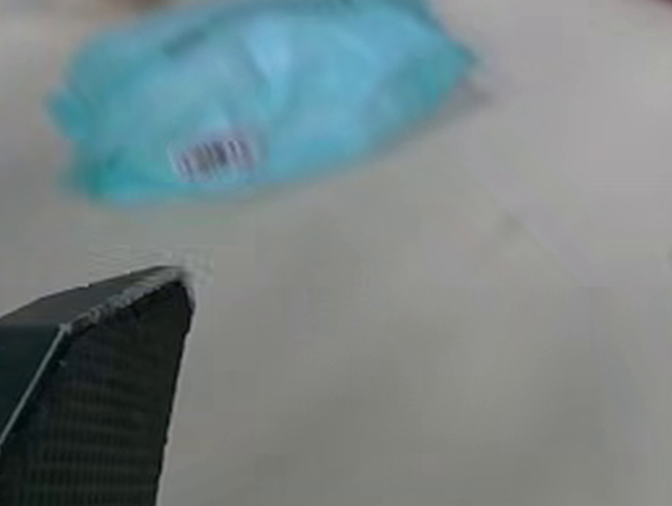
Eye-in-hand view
- pixel <274, 238> distance to camera: 25.2 cm
- depth order pixel <509, 110> vs pixel <105, 418> - farther: Pixel <509, 110>
- distance pixel <168, 27> to pixel <347, 61>: 4.6 cm
